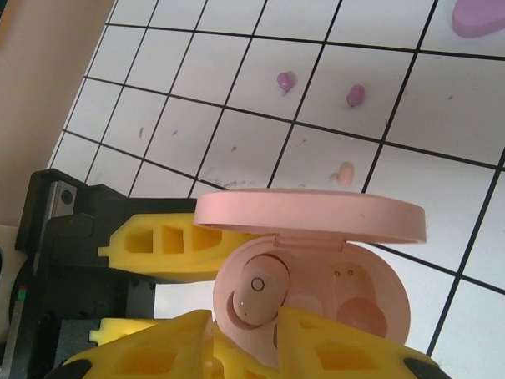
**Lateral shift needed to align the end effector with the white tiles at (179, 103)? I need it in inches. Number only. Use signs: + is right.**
-3.3

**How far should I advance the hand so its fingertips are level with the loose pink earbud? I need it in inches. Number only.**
10.0

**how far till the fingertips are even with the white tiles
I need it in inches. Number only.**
16.1

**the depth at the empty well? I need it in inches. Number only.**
3.9

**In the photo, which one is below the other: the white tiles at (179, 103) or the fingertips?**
The fingertips

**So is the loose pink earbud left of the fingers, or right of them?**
right

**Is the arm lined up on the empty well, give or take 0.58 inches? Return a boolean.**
False

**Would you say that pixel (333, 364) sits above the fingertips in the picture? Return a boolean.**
False

